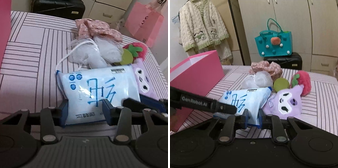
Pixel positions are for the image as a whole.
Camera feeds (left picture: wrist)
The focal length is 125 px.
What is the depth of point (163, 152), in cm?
4.2
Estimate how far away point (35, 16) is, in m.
0.28
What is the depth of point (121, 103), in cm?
16.8
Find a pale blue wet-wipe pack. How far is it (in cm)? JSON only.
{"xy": [97, 90], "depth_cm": 16.6}
